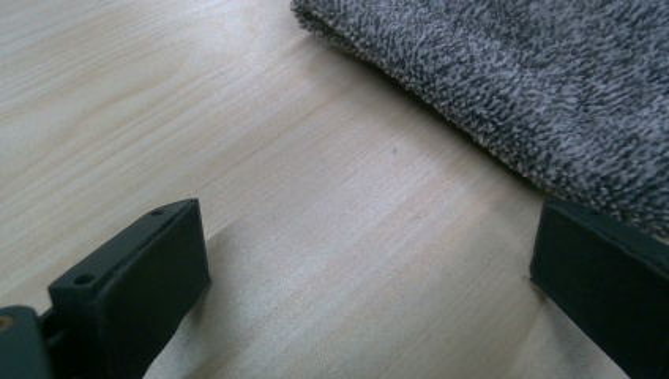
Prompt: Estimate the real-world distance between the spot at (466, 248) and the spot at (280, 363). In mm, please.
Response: In the real scene, the spot at (466, 248) and the spot at (280, 363) are separated by 64 mm, point to point.

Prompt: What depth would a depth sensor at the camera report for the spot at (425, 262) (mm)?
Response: The camera is separated from the spot at (425, 262) by 103 mm.

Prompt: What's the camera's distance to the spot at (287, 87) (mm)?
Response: Looking through the camera, the spot at (287, 87) is about 131 mm away.

